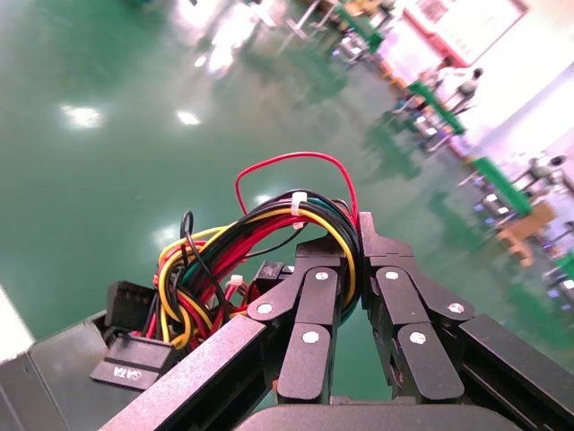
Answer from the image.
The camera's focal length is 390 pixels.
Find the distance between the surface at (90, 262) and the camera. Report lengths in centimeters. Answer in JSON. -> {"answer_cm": 141.9}
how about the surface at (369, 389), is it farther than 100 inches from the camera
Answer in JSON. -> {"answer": false}
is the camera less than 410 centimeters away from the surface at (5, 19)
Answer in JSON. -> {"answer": true}
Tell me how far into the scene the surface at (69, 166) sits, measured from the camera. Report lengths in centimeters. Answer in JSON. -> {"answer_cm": 162.7}
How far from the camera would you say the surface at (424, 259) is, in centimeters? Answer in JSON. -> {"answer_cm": 317.5}
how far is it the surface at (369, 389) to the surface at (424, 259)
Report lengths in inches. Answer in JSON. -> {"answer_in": 65.7}
